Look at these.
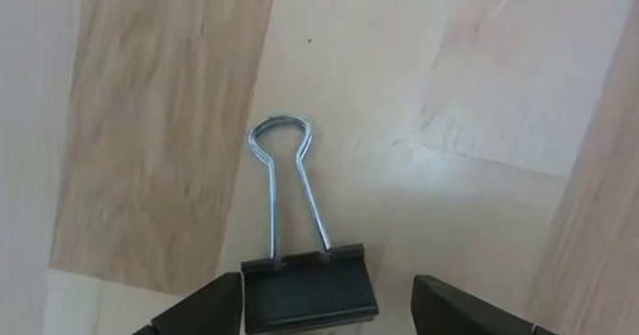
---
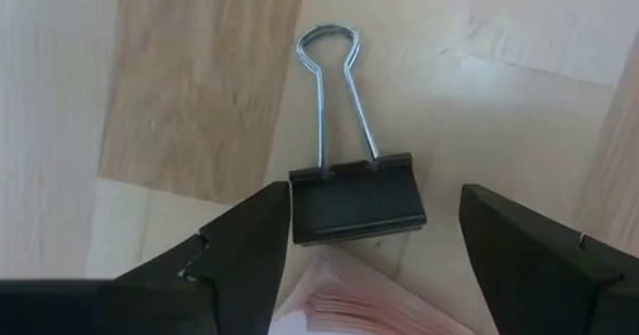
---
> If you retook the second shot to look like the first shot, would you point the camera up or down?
Up.
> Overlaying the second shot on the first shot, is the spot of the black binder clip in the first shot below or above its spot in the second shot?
Below.
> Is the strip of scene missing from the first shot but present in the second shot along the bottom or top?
Bottom.
